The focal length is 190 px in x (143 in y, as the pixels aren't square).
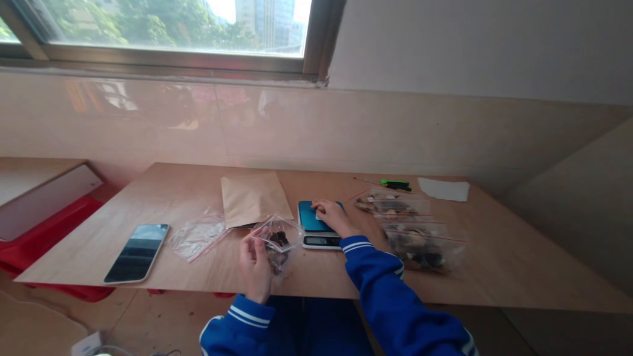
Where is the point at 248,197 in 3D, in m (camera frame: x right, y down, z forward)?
(-0.193, 0.072, 0.519)

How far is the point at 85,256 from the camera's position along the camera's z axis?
33.1 centimetres

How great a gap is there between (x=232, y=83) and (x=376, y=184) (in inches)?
24.61

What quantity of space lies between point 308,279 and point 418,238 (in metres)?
0.286

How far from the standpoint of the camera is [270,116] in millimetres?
618

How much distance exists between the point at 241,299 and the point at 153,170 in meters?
0.678

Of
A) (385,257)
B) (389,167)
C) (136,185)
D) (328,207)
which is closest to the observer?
(385,257)

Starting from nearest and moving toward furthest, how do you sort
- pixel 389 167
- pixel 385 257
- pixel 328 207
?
1. pixel 385 257
2. pixel 328 207
3. pixel 389 167

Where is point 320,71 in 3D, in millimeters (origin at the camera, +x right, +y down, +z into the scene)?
(6, -368, 511)

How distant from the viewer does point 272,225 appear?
0.423 metres

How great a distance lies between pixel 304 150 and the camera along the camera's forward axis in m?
0.702

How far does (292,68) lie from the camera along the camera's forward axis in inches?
19.81

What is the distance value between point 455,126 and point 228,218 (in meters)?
0.776

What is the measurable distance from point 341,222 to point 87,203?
0.982 meters

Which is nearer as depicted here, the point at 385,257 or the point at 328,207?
the point at 385,257

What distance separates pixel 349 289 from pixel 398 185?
468mm

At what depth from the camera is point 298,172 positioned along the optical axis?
78.3cm

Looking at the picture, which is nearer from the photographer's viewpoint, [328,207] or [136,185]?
[328,207]

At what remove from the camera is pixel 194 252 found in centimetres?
39.4

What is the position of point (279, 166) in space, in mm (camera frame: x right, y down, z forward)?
(-147, -57, 737)

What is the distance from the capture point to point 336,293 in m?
0.403

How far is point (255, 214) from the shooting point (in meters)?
0.478
